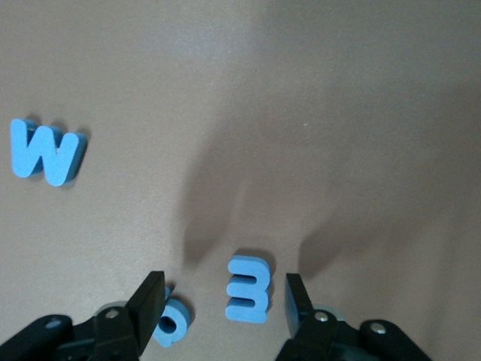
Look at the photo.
How far should you strafe to line up with the blue E-like letter seen at (248, 300)? Report lengths in inches. Return JSON. Count right as positive.
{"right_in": 0.5}
How far forward is the blue E-like letter seen at (248, 300), measured from the fingertips along where the gripper points? Report lengths in inches. Return JSON.
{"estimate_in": 0.2}
